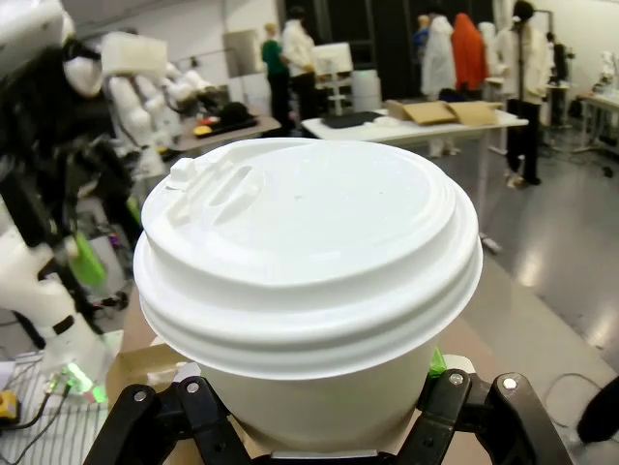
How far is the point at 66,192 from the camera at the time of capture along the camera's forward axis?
210mm

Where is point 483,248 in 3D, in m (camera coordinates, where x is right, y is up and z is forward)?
(1.138, -0.050, 2.118)

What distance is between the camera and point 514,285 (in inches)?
69.33

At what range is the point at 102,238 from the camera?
6.698ft

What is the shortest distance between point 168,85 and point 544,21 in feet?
19.764

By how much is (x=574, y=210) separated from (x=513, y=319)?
5.306 ft

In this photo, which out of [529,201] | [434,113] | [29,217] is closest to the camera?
[29,217]

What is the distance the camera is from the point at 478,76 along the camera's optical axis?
3813 millimetres

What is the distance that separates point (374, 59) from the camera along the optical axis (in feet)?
18.817

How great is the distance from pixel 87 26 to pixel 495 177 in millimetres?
6251

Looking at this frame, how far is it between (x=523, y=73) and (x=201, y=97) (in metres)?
2.395

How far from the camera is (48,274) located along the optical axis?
0.585m

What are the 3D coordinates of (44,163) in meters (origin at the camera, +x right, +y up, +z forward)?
(-0.194, 0.057, 0.201)

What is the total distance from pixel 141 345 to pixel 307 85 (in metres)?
3.900

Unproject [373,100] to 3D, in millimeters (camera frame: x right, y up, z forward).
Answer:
(872, 1899, 4460)

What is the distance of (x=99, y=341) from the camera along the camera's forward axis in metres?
0.707

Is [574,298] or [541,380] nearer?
[541,380]

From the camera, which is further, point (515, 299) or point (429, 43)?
point (429, 43)

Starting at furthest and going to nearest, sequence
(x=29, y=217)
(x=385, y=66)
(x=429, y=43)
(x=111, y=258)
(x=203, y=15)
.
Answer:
(x=385, y=66)
(x=203, y=15)
(x=429, y=43)
(x=111, y=258)
(x=29, y=217)

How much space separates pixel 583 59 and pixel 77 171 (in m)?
6.164

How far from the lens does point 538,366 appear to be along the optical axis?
1.272m

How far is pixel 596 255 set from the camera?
1.859 m

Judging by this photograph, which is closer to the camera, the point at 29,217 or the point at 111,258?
the point at 29,217
